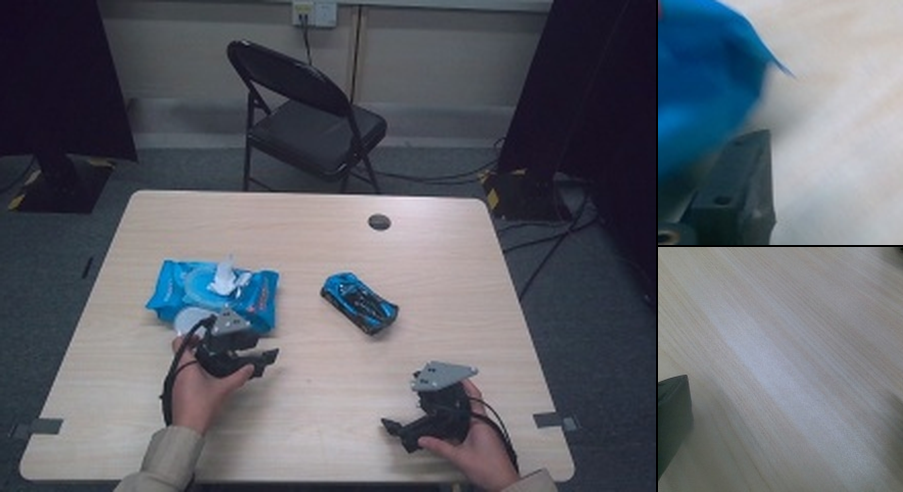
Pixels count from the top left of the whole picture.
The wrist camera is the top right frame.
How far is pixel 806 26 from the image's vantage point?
17.2 centimetres

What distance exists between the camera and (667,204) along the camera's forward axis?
0.13 meters

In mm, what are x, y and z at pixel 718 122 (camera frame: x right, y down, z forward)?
(-17, 0, 127)

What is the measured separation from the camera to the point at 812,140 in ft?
0.47

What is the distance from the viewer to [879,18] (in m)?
0.18

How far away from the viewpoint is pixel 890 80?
0.523 ft

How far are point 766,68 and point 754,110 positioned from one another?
0.074 ft

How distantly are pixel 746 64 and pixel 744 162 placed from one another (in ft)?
0.16

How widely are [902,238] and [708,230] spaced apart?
0.08 m

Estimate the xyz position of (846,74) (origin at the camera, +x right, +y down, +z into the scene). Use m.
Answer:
(0.025, -0.018, 0.160)

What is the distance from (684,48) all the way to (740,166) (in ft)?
0.12

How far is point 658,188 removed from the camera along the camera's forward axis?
0.13 metres

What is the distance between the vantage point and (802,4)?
7.03 inches

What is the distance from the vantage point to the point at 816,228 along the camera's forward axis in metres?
0.13

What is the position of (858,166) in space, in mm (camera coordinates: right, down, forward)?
(25, 14, 139)

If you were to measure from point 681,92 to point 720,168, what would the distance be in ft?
0.12

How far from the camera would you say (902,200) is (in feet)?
0.44

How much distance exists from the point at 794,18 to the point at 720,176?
10.8 cm
